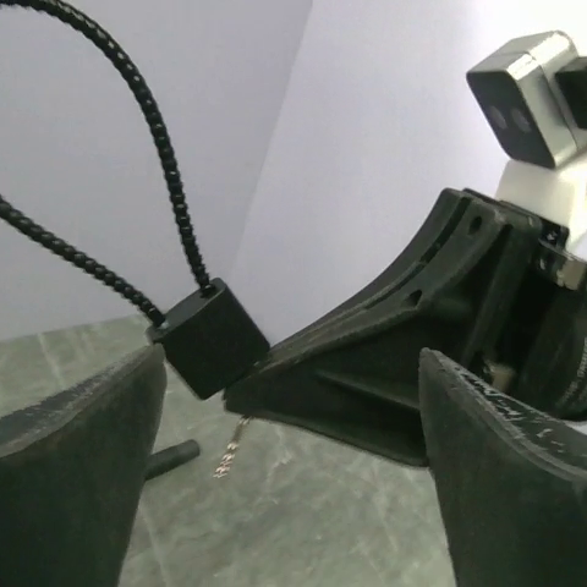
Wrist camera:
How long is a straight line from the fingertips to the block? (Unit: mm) 48 mm
